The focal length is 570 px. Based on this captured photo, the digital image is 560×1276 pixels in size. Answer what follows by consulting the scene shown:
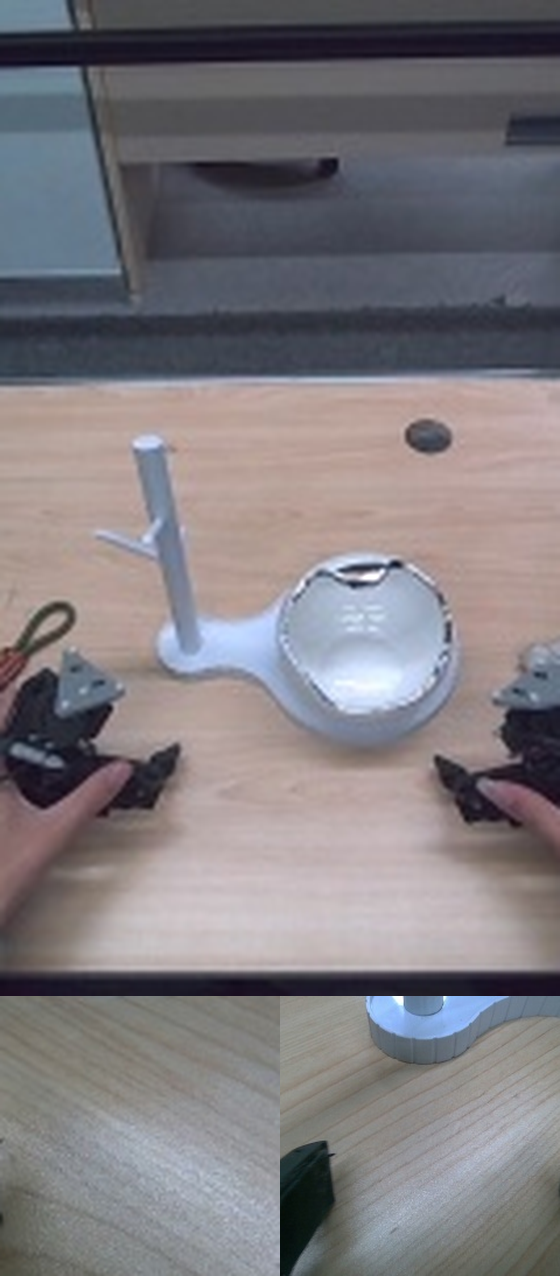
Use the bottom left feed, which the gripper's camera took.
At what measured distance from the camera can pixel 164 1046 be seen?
0.108 metres

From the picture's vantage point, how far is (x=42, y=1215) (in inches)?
3.91

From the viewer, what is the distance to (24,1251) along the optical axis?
0.097m

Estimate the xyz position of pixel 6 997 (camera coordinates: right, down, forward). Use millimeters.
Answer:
(-27, -28, 117)

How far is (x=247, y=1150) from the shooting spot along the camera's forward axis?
0.098 m

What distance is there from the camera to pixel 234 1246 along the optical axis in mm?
93

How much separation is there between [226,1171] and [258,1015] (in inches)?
1.27

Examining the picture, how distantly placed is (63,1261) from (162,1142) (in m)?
0.025

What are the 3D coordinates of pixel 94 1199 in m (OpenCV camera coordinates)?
(-0.007, 0.010, 0.099)

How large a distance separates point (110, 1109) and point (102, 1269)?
0.028 meters

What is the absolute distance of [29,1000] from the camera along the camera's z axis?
11.6cm

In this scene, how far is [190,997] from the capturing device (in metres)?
0.111

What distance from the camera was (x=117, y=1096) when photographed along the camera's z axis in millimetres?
105

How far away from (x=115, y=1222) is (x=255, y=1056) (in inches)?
1.55

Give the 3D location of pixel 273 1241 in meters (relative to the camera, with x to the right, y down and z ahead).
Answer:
(0.022, 0.017, 0.092)

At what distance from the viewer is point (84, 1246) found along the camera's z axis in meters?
0.096
